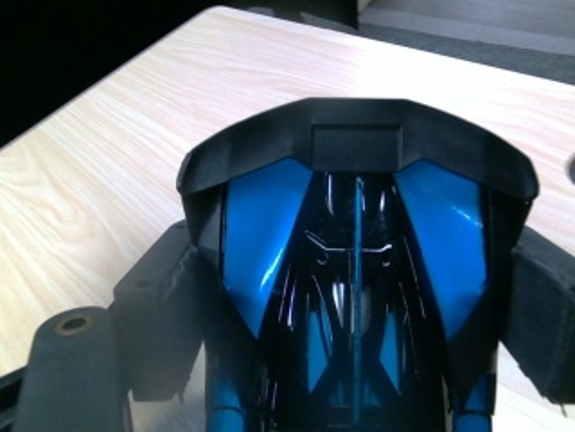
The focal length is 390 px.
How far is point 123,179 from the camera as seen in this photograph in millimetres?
389

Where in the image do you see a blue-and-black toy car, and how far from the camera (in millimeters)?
(354, 261), 75 millimeters

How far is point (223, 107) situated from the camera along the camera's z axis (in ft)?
1.385

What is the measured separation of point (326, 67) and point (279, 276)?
1.274 feet

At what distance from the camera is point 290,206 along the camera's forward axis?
0.074 metres

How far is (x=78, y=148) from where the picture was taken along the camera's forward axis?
0.444m

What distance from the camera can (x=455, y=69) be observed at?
36.6 centimetres

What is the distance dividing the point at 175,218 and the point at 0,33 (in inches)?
20.82

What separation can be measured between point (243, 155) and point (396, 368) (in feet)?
0.165

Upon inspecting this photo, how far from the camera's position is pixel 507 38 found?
1.536m

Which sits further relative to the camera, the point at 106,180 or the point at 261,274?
the point at 106,180

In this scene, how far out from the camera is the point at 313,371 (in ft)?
0.250

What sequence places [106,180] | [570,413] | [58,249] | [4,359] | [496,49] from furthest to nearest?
[496,49], [106,180], [58,249], [4,359], [570,413]

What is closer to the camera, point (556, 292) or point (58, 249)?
point (556, 292)

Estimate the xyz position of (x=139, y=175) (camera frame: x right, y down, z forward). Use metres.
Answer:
(-0.143, -0.039, 0.387)

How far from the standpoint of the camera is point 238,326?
0.076 metres

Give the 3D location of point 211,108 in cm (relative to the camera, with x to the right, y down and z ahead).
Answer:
(-8.2, -11.6, 42.7)
